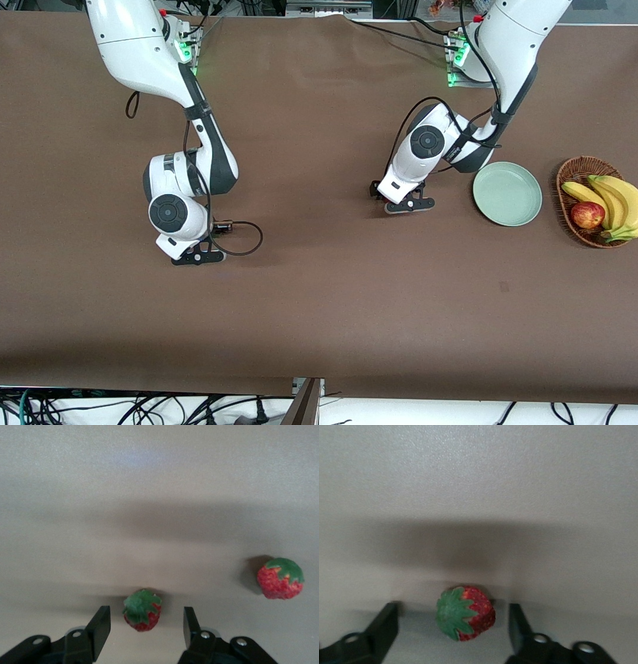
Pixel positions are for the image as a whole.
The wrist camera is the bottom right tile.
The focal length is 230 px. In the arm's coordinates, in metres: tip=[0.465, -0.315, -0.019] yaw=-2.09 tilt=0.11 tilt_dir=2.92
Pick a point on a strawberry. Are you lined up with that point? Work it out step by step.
Strawberry: pixel (465, 613)
Going straight down, the gripper lands at: (453, 611)
Error right in the picture ~ 0.009 m
Error up in the picture ~ 0.019 m
Picture right, in the arm's axes = (cos(yaw), sin(yaw)) = (cos(-2.09), sin(-2.09)) = (-0.496, -0.868)
Picture up, in the arm's axes = (-sin(yaw), cos(yaw)) = (0.868, -0.496)
Move = error right * picture right + error up * picture up = 0.009 * (-0.496, -0.868) + 0.019 * (0.868, -0.496) = (0.012, -0.017) m
New position = tip + move = (0.465, -0.315) + (0.012, -0.017) = (0.477, -0.332) m
Length of the move = sqrt(0.012**2 + (-0.017)**2) = 0.021 m
Lined up (within 0.02 m)? 0.021 >= 0.02, so no
